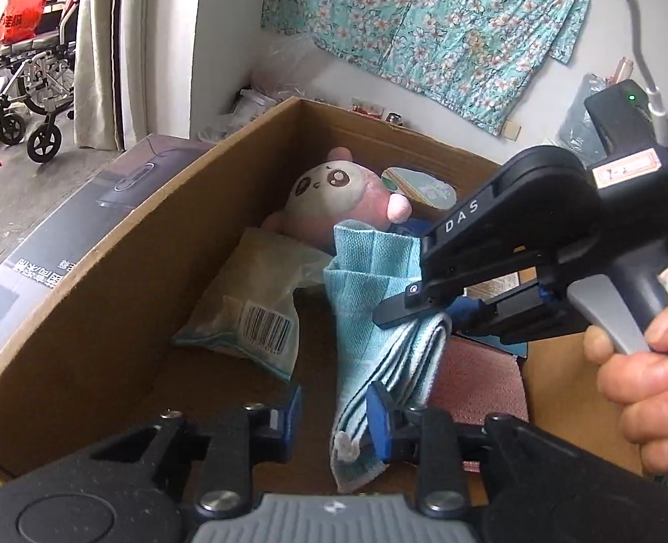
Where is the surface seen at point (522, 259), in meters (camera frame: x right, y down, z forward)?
(0.085, -0.007, 0.157)

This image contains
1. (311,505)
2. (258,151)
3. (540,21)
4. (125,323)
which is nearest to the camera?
(311,505)

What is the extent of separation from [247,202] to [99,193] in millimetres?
288

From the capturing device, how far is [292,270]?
26.2 cm

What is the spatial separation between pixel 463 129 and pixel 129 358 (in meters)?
1.729

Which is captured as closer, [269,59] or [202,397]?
[202,397]

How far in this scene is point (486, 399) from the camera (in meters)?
0.240

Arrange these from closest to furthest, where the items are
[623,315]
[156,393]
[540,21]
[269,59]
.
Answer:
[623,315], [156,393], [540,21], [269,59]

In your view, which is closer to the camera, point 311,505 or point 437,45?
point 311,505

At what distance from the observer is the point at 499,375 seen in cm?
25.8

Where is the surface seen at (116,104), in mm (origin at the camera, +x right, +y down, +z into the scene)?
(-808, -643, 1162)

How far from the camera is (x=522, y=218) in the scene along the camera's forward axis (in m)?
0.140

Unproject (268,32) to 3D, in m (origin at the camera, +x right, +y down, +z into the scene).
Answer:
(-0.290, -1.084, 1.455)

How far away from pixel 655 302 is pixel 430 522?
0.403 ft

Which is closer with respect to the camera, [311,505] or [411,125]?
[311,505]

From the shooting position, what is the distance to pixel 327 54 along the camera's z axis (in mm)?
1493

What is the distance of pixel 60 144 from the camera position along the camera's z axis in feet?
3.890

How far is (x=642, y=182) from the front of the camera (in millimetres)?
105

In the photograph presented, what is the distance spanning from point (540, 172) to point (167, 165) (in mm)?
518

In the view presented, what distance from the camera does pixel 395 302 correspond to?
0.211 meters

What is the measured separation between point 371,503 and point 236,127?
1568mm

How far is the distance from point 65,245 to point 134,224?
0.938 ft

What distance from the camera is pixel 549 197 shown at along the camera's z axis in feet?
0.418
